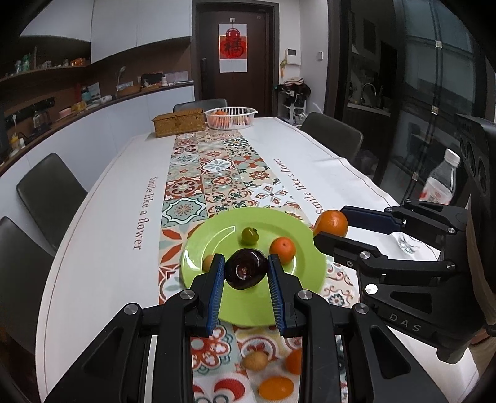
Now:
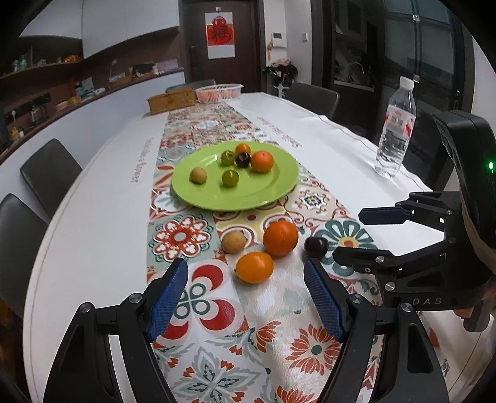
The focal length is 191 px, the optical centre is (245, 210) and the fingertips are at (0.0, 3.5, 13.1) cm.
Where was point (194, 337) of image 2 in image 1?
out of view
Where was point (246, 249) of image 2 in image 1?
[268, 366]
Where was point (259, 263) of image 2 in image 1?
[282, 389]
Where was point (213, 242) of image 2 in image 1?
[234, 354]
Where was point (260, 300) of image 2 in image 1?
out of view
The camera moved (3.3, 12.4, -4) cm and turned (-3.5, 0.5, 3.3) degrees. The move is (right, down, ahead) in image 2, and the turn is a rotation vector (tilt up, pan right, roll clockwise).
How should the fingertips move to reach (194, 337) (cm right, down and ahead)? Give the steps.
In image 1: out of view, so can't triangulate
Estimated depth ≈ 14.7 cm
Right of the camera ≈ -4.9 cm
Down from the camera ≈ 12.0 cm
From the fingertips = (right, down, depth) − fingertips = (-4.9, 12.0, 14.7) − (0.0, 3.5, 13.1) = (-4.9, 8.5, 1.6) cm
If I closed now, would that point be between the fingertips? no
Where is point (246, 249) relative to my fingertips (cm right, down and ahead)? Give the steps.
In image 1: (268, 366)
Lens distortion: too large to triangulate
Estimated depth ≈ 22.1 cm
Right of the camera = (x − centre x) × depth ÷ focal length = (246 − 245) × 22.1 ÷ 191 = 0.1 cm
Down from the camera = (y − centre y) × depth ÷ focal length = (249 − 210) × 22.1 ÷ 191 = 4.5 cm
From the fingertips = (right, down, depth) − fingertips = (0.1, 4.5, 22.1) − (0.0, 3.5, 13.1) = (0.1, 1.0, 9.0) cm
If I closed now, would that point be between the fingertips? no
